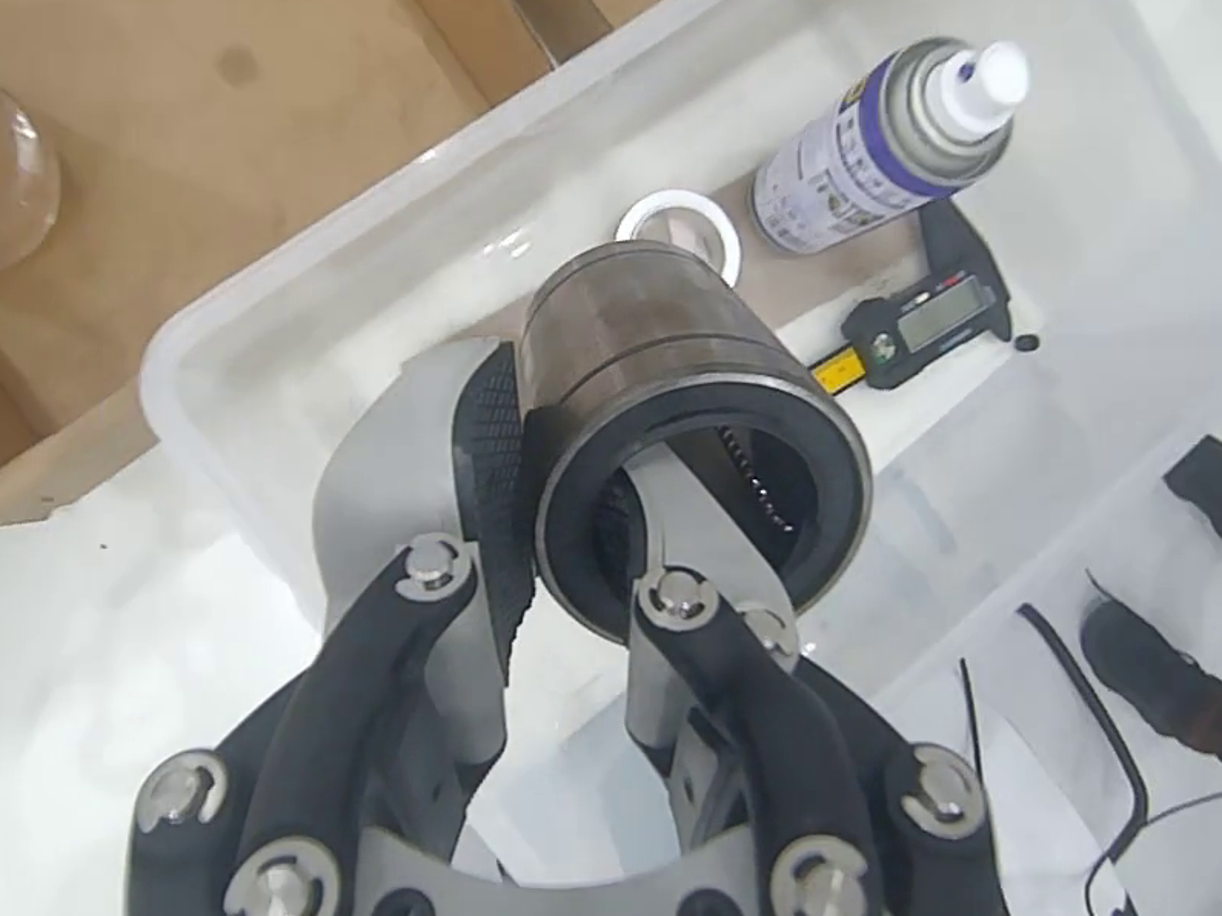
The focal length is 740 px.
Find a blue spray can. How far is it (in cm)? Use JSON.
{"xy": [890, 157], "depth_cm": 20.6}
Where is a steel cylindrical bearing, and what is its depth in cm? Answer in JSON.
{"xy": [663, 343], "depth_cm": 11.7}
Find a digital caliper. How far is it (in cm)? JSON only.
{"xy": [924, 318], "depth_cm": 28.9}
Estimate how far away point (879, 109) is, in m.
0.20
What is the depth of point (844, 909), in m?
0.06
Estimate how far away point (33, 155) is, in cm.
22.9
